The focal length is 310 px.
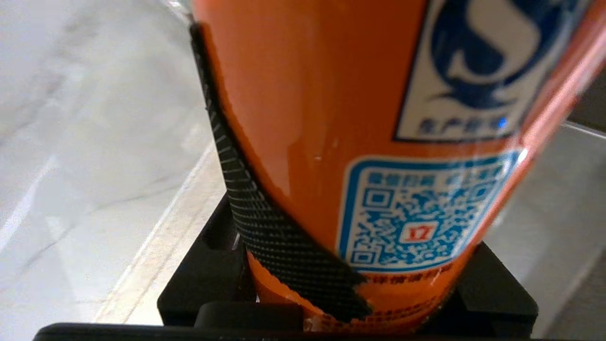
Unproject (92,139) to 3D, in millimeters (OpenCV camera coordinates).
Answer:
(-250, -41, 358)

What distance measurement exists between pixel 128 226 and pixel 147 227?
0.095 ft

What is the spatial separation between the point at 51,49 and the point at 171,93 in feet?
0.411

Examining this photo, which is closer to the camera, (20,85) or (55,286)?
(20,85)

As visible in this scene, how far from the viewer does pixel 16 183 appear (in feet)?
1.073

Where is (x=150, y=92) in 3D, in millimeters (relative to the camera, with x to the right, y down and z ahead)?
(-191, -101, 378)

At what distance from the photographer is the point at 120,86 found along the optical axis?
350 millimetres

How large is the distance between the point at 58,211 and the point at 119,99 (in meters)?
0.158

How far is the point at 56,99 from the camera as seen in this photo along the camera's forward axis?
0.317m

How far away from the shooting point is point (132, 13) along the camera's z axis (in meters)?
0.328

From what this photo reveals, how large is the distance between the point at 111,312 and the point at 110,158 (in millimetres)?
278

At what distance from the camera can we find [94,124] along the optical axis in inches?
13.86

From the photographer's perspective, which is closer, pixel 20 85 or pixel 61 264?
pixel 20 85

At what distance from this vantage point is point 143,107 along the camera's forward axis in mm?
380

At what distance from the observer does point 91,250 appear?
42.7 centimetres

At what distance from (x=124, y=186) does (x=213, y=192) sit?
13.6cm

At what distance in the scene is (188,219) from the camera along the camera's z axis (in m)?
0.510

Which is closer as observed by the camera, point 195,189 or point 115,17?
point 115,17

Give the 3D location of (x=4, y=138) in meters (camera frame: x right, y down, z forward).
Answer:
(-0.301, -0.037, 0.304)

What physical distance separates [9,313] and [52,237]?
4.63 inches

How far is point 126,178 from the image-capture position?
41.3 cm
